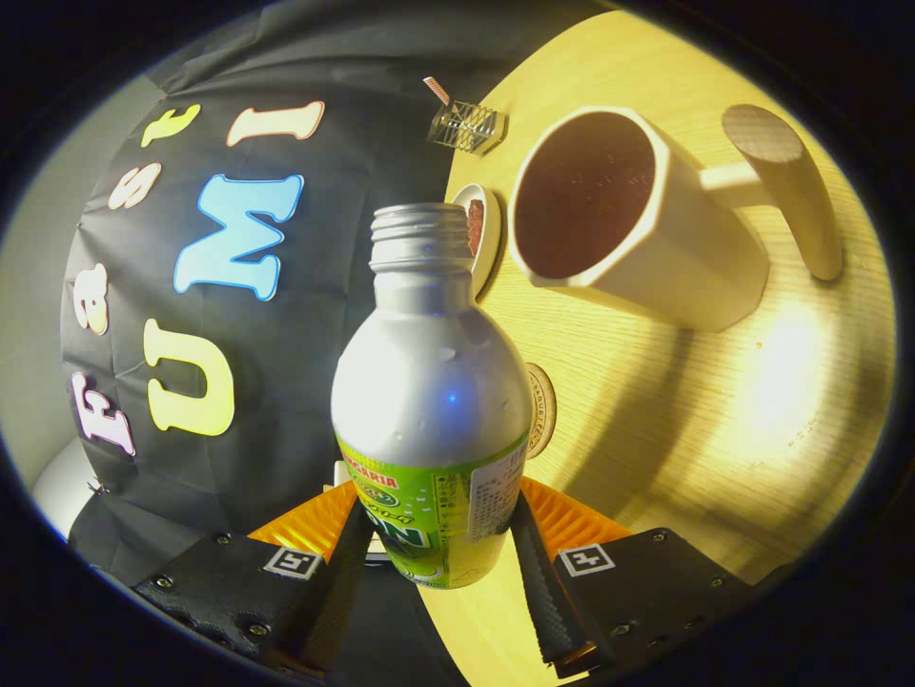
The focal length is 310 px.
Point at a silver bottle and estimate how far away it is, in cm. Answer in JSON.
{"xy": [433, 401], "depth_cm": 7.5}
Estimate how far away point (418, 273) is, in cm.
7.7
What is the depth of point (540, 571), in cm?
6.8
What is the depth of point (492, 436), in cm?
7.9
